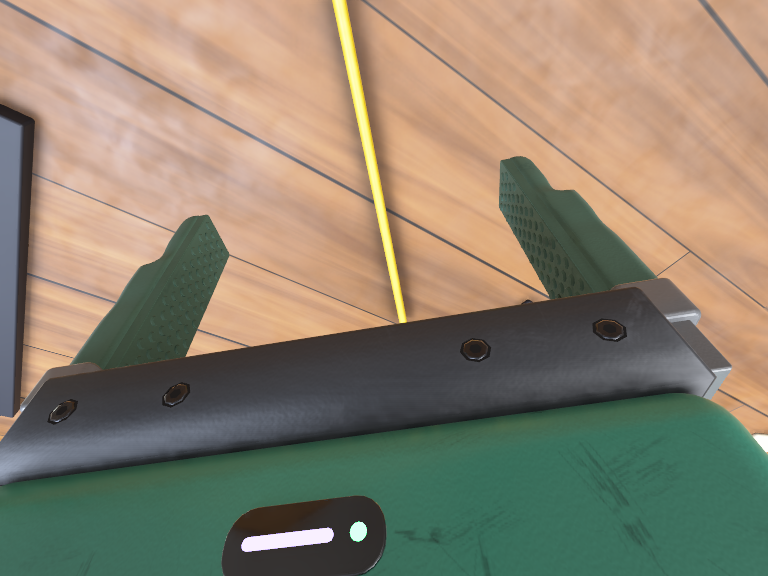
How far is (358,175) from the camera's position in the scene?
0.32 metres

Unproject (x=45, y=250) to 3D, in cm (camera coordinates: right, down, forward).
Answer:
(-31.7, -3.5, 35.8)

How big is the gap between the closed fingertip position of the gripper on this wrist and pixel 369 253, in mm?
228

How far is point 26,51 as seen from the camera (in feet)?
0.84

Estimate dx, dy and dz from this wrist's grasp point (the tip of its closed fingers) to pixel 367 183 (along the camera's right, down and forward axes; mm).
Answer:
(-3, -60, 180)

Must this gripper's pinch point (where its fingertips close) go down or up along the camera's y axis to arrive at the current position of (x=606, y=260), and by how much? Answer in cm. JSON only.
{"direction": "down", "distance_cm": 2.4}

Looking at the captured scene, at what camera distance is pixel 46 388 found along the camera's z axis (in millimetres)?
71

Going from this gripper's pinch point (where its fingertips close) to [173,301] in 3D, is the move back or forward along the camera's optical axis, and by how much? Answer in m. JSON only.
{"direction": "back", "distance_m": 0.032}

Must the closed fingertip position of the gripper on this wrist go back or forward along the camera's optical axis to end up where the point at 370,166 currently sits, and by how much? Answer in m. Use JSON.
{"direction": "forward", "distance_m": 0.152}

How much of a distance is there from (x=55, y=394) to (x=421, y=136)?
289 mm

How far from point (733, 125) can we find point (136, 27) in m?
0.45

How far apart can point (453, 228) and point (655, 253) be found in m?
0.22

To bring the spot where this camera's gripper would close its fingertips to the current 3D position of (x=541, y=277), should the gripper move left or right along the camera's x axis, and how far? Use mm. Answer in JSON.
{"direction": "right", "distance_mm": 58}

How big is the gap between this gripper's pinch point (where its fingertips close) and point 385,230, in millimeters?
192

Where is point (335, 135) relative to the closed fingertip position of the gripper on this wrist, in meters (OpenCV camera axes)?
(-0.027, -0.090, 0.152)

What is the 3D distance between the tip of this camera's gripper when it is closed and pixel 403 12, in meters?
0.18

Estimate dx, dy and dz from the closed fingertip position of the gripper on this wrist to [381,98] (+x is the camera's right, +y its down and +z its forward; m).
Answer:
(0.009, -0.111, 0.136)

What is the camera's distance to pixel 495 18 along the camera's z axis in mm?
257

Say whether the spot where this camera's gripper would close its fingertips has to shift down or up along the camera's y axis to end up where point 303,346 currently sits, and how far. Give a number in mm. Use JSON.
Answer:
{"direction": "down", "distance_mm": 41}

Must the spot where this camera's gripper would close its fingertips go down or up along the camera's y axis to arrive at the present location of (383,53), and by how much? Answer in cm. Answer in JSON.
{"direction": "up", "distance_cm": 13.3}
